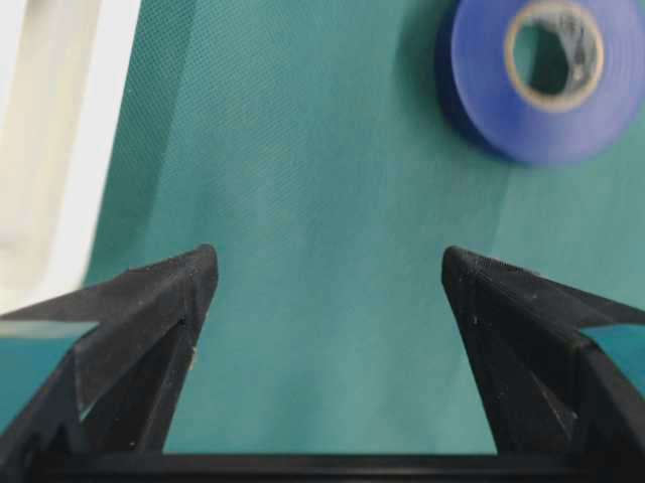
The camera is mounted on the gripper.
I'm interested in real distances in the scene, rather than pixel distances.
From the point at (156, 159) to the point at (525, 314) it is 14.5 centimetres.
Going straight from the point at (45, 429) to the point at (56, 314) covers 2.6 centimetres.
Comparing the point at (360, 400) with the point at (45, 429), the nearer to the camera is the point at (45, 429).
The distance from the camera to the point at (156, 159) is 21.7 centimetres.
Between the point at (56, 314) and the point at (361, 314), the one lying at greater depth is the point at (361, 314).
The distance between the lens and the point at (446, 170) is 23.5 centimetres.
Measured point to point, the point at (360, 400) and the point at (446, 170) are 9.0 centimetres apart.
Seen from the camera, the point at (525, 314) lies at a depth of 10.9 centimetres.
